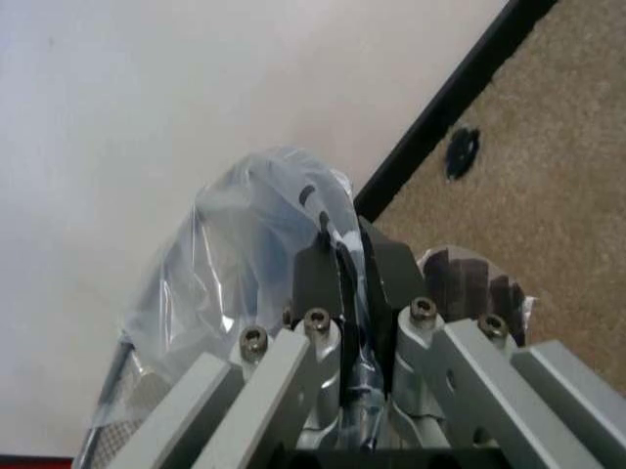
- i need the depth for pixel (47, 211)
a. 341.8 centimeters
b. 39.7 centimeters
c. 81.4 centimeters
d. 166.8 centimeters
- b.
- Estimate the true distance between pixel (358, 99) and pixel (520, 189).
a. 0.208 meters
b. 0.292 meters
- a.
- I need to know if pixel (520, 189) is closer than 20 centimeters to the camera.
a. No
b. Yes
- a.
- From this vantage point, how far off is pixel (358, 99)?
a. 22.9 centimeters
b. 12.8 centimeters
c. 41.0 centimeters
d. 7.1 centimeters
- c.
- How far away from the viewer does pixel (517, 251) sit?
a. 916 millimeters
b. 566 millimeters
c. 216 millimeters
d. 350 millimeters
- d.
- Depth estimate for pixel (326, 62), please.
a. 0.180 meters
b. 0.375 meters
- b.
